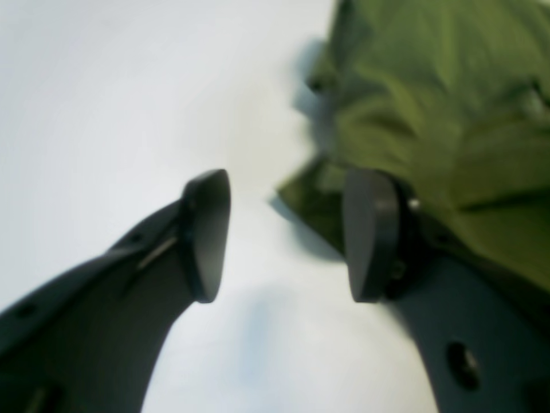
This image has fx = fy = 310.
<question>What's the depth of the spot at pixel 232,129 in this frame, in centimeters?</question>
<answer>Roughly 20.9 centimeters.</answer>
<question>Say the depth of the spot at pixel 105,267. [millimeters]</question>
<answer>Roughly 69 millimeters.</answer>
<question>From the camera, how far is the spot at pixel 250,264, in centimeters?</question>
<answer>Roughly 17.1 centimeters.</answer>
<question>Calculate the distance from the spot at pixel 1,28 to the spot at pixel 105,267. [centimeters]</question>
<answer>Roughly 29.4 centimeters.</answer>
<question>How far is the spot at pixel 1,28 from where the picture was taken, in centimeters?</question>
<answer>Roughly 25.1 centimeters.</answer>
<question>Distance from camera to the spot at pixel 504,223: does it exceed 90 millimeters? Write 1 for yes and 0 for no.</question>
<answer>1</answer>
